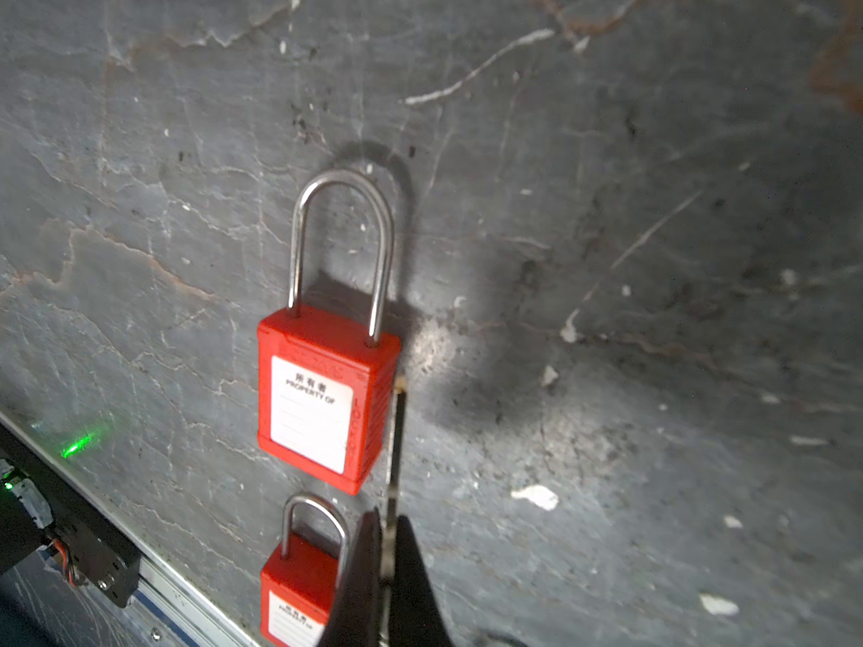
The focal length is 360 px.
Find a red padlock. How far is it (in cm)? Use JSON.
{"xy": [326, 362], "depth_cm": 9.9}
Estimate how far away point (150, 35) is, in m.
0.110
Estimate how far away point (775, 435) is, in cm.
8.1
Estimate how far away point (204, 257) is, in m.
0.132
